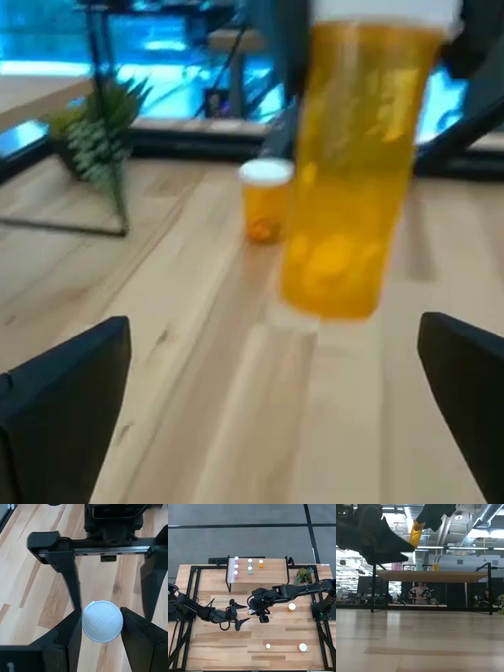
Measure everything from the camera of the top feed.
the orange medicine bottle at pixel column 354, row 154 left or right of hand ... Right
